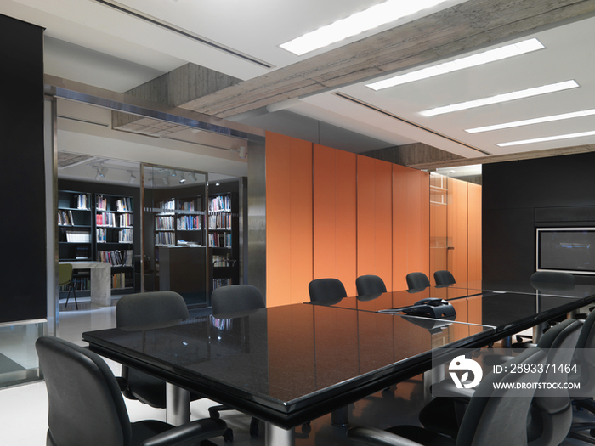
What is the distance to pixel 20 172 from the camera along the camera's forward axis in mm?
3602

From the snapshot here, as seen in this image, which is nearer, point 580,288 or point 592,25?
point 592,25

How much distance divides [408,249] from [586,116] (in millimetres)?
4117

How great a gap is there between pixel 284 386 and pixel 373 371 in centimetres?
34

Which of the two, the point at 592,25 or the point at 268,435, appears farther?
the point at 592,25

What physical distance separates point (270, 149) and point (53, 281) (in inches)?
125

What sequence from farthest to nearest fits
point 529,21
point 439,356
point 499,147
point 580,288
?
point 499,147
point 580,288
point 529,21
point 439,356

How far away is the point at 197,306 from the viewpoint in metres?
8.12

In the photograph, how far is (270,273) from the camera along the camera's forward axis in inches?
230

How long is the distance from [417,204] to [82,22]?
7279 millimetres

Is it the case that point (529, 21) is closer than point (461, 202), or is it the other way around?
point (529, 21)

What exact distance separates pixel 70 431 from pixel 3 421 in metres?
2.08

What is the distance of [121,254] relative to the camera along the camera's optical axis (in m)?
10.8

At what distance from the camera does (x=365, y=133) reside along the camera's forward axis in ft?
25.4

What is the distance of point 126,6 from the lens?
9.43 feet

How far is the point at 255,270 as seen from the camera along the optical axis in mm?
5930

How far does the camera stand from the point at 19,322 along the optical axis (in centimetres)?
354

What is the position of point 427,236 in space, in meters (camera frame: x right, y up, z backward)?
(2.83, -0.29, -9.30)

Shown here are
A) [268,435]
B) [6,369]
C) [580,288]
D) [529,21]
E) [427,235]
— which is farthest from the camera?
[427,235]

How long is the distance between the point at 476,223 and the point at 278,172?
22.4ft

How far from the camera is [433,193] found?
9508mm

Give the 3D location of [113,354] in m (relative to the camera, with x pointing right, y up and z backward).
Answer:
(-0.83, -0.59, -1.92)

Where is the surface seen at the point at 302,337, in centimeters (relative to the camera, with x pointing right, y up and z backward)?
(2, -57, -212)
